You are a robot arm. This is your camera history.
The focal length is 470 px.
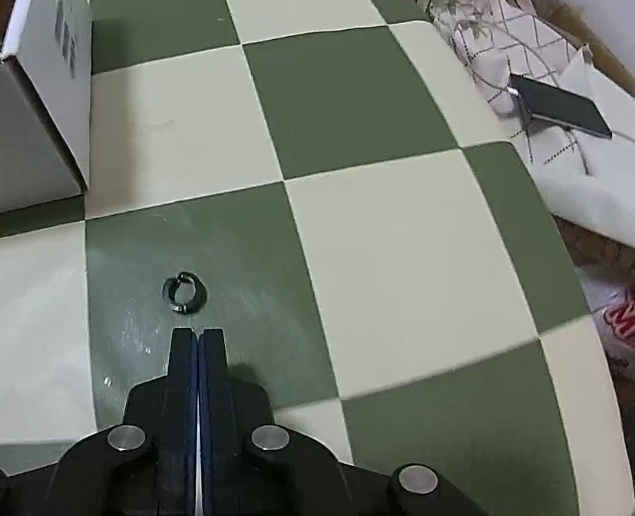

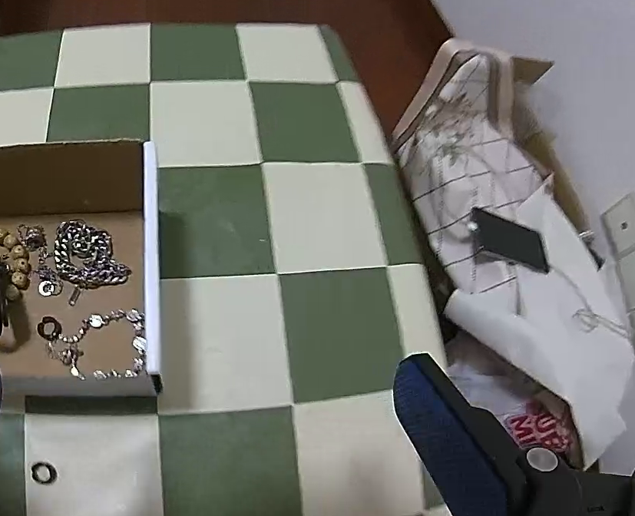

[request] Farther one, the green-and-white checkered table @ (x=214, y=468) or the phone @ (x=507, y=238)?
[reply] The phone
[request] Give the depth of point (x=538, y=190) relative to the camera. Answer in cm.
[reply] Roughly 76.2 centimetres
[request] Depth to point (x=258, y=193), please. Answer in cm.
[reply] Roughly 31.6 centimetres
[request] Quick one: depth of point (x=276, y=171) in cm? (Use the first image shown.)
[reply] Roughly 17.8 centimetres
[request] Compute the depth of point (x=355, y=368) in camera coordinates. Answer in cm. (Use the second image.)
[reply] Roughly 28.7 centimetres
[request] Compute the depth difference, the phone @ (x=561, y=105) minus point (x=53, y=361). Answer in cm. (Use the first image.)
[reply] Roughly 40.6 centimetres
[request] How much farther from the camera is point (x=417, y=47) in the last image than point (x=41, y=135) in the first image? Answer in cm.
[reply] 103.2 centimetres
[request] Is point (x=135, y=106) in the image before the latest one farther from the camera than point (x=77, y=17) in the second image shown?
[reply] No
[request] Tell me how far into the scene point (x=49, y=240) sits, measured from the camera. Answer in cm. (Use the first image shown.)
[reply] Roughly 15.8 centimetres
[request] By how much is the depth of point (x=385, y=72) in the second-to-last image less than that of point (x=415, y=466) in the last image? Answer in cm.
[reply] 6.7 centimetres
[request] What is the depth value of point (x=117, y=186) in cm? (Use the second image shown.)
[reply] Roughly 25.8 centimetres
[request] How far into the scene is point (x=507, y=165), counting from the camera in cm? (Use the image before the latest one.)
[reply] Roughly 19.0 centimetres
